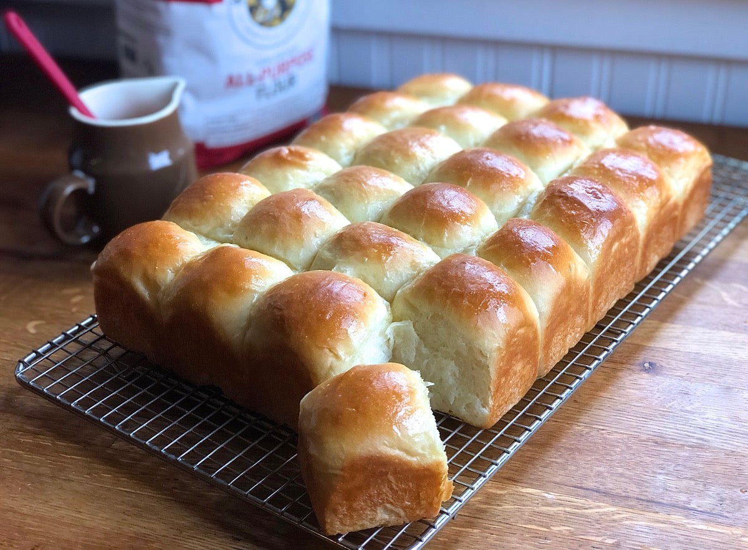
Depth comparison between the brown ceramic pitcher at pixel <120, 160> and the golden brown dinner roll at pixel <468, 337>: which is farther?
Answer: brown ceramic pitcher
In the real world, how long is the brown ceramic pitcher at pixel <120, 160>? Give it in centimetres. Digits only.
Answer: 11.2
